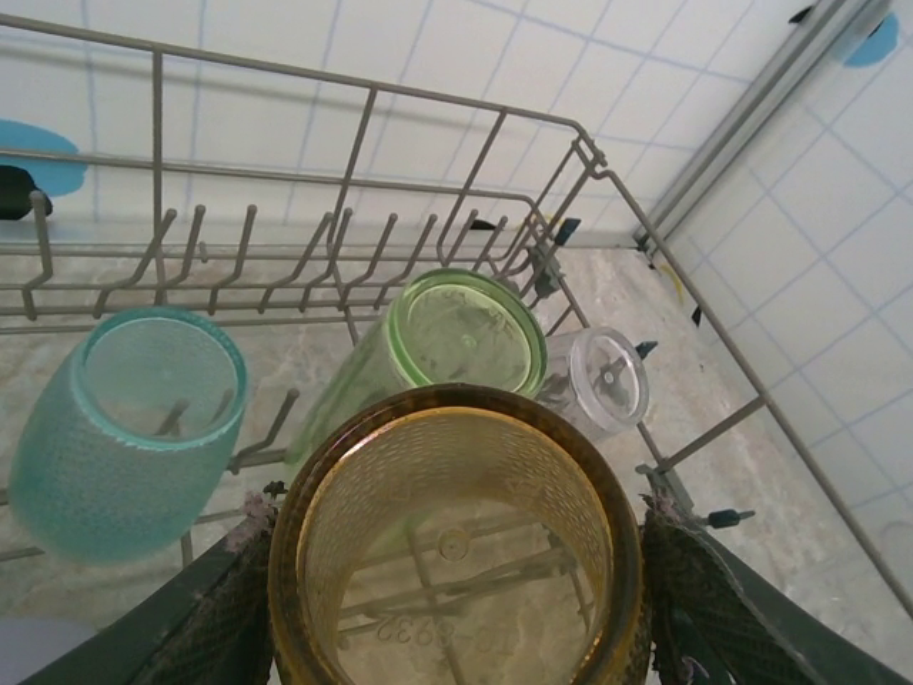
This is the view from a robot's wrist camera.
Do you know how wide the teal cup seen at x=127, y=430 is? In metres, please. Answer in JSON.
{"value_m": 0.066}
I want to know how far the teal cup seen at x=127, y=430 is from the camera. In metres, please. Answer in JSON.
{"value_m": 0.169}
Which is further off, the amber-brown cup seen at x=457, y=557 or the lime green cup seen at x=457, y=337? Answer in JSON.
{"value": "lime green cup"}
